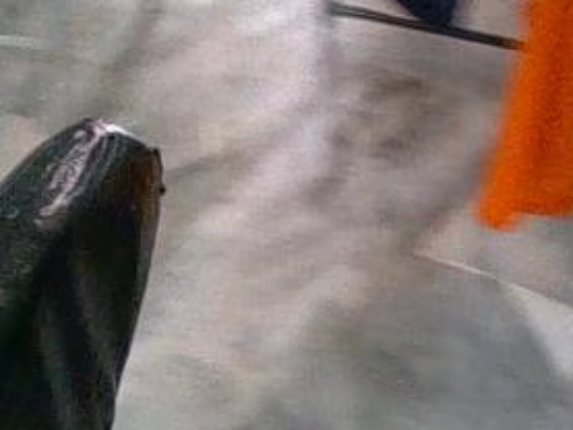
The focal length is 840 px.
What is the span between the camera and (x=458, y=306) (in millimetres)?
978

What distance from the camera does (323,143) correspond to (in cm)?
117.9

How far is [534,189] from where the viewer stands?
743 mm

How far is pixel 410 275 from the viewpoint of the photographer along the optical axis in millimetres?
1013

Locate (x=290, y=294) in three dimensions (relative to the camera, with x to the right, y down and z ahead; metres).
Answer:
(0.006, 0.093, 1.011)

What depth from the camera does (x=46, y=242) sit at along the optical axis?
73 millimetres

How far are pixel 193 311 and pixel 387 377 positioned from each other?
24.1 cm

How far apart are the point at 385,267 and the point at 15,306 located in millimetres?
971

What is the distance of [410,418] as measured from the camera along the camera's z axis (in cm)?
89.9

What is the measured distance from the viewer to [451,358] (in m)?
0.94

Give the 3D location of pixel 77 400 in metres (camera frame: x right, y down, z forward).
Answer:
(-0.019, 0.017, 0.079)

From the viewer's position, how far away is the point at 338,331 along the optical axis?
973mm

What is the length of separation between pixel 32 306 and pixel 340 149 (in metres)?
1.11

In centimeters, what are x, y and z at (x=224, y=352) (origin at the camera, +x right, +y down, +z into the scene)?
(-6.8, 15.3, 97.0)

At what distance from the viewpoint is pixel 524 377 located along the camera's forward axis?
0.91m
